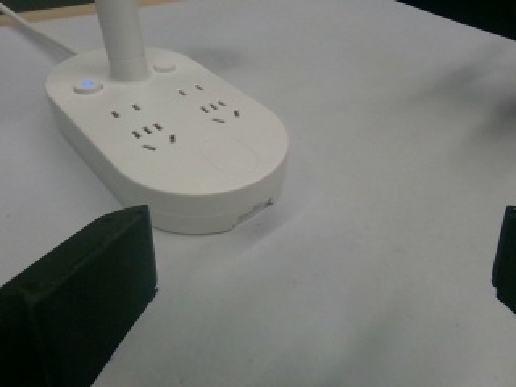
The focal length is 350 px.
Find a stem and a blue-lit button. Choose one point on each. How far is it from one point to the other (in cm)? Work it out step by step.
Stem: at (121, 37), depth ≈ 20.8 cm
Blue-lit button: at (84, 83), depth ≈ 21.7 cm
Difference across the image ≈ 3.7 cm
Depth difference = 21.7 - 20.8 = 0.9 cm
Straight-line distance = √(difference across the image² + depth difference²) = √(3.7² + 0.9²) = 3.8 cm
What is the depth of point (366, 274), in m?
0.178
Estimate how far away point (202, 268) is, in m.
0.170
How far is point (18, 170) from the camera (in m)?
0.201
